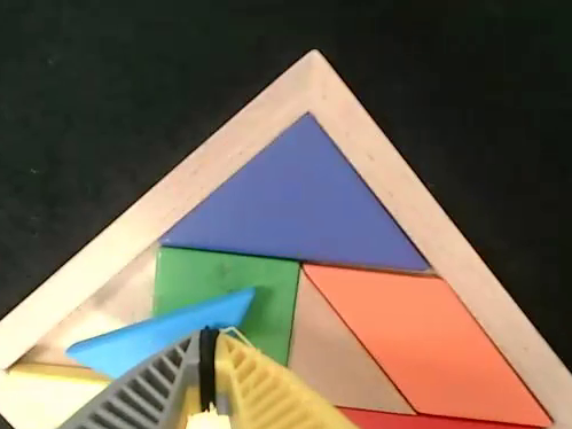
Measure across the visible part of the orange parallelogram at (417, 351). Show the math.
Physical span ≈ 2.4 cm
Endpoints: (388, 376), (467, 311)
Span in the image = √((467 − 388)² + (376 − 311)²) = 102 px
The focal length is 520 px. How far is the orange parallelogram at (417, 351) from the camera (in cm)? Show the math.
Depth = focal length × physical span ÷ span in the image = 520 × 2.4 ÷ 102 = 12.2 cm
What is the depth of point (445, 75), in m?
0.113
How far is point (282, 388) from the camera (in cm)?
10.0
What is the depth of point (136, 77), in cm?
11.5
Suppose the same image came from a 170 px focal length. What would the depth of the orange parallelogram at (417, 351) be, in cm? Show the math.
Depth = focal length × physical span ÷ span in the image = 170 × 2.4 ÷ 102 = 4.0 cm
